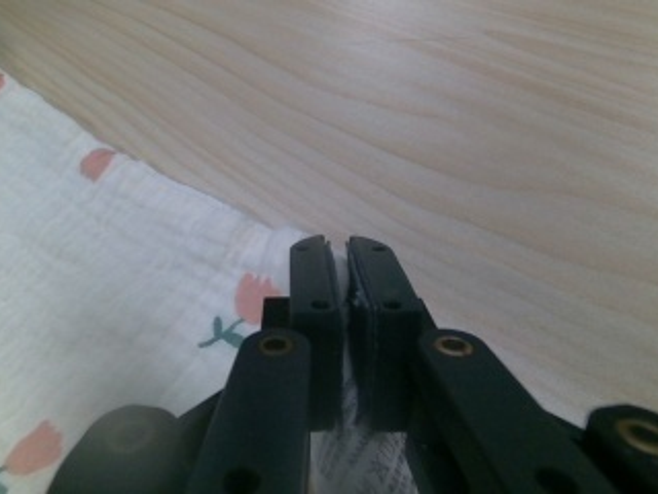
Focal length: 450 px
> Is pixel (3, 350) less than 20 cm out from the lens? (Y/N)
Y
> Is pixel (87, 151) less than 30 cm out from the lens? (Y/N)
Y
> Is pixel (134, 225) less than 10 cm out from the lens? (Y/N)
N
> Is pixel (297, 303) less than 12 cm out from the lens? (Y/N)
Y
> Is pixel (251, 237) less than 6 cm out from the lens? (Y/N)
N
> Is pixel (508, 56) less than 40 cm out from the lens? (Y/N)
Y
